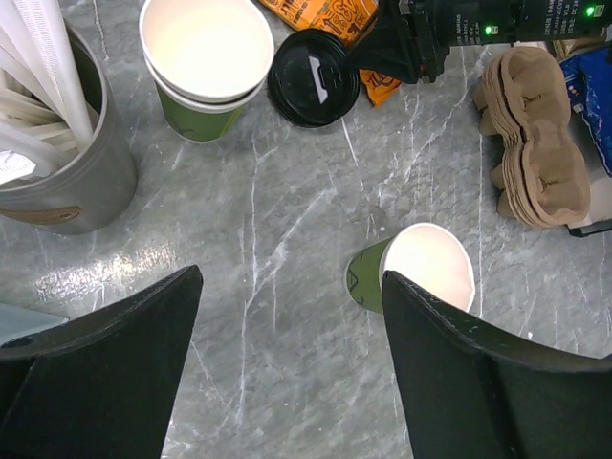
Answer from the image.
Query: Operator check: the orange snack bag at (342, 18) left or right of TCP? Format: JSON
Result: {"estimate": "right"}
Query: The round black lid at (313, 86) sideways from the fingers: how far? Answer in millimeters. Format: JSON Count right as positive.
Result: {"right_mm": 11}
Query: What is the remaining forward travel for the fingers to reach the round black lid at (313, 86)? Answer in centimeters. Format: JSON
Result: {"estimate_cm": 28.0}
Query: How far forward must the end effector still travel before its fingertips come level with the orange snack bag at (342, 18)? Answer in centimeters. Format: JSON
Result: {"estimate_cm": 34.3}
